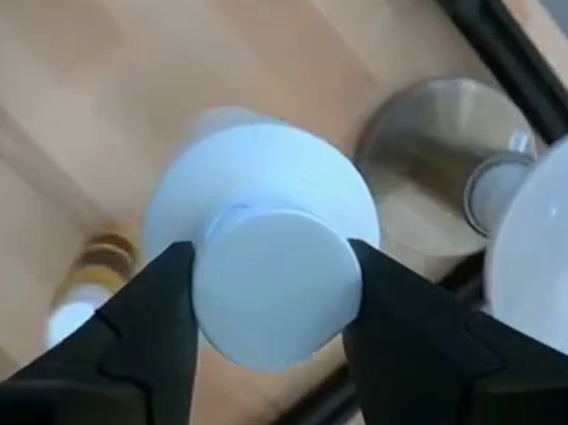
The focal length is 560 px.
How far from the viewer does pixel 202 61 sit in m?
0.298

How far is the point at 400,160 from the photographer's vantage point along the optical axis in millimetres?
308

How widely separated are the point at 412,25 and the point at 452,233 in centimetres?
11.7

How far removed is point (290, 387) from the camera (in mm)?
352

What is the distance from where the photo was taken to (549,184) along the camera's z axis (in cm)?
16.7

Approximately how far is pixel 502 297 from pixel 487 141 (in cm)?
16.2

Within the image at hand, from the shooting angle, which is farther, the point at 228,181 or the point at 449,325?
the point at 228,181

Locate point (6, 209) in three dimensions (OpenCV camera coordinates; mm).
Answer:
(-154, -2, 299)

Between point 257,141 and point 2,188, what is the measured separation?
0.779 ft

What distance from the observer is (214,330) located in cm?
9.1

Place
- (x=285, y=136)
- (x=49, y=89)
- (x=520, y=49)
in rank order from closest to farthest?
1. (x=285, y=136)
2. (x=49, y=89)
3. (x=520, y=49)

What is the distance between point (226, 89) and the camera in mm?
304

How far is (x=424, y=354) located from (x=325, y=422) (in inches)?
11.49

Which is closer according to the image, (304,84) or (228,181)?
(228,181)

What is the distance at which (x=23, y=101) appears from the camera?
0.287 m

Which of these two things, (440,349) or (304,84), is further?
(304,84)

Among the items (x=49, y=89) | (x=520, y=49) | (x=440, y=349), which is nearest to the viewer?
(x=440, y=349)

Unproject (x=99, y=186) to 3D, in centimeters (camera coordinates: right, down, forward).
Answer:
(-10.2, -1.4, 30.5)

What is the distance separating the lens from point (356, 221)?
11.6 cm

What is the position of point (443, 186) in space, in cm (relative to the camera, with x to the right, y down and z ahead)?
(8.0, -1.4, 29.5)

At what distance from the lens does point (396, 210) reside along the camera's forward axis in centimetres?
31.8

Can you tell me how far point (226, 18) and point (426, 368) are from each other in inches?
10.17
